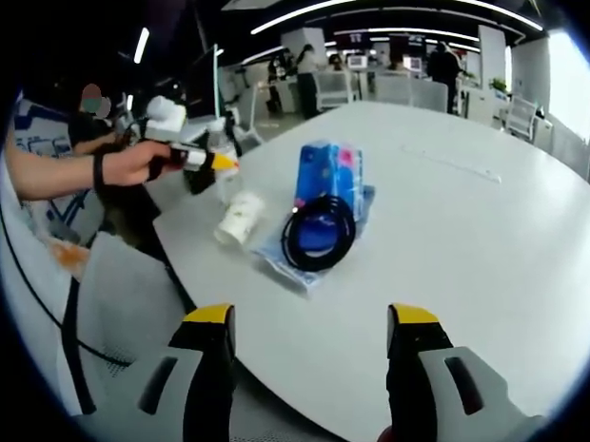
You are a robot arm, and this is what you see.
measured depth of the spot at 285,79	342.7 cm
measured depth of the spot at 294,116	372.7 cm
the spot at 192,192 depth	52.0 cm
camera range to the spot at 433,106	75.2 cm
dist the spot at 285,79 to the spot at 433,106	367.0 cm
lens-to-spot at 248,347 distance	20.5 cm
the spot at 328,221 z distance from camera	29.1 cm
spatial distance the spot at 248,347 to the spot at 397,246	24.2 cm
